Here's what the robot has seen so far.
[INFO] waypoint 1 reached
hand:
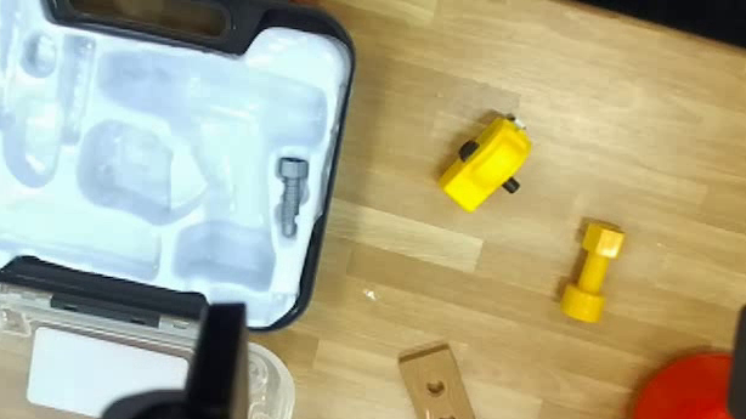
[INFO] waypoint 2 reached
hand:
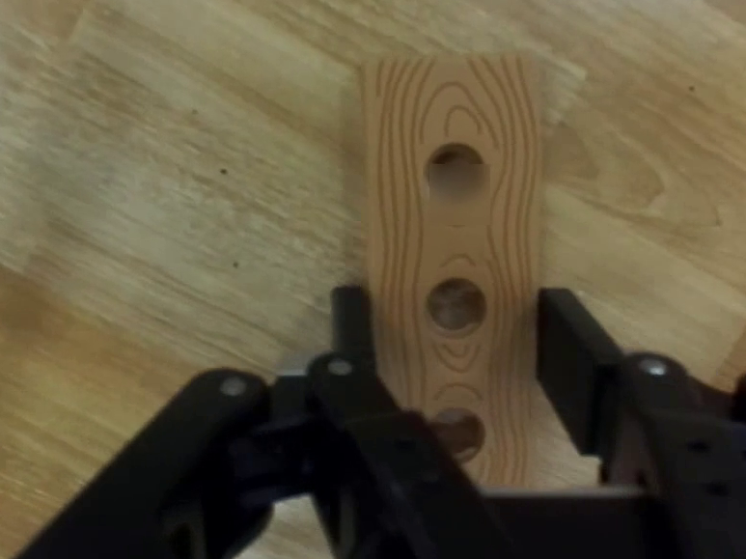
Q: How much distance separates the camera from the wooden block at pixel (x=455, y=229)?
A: about 15.8 centimetres
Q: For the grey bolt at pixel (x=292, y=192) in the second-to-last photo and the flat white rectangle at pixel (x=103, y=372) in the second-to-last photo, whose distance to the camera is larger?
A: the flat white rectangle
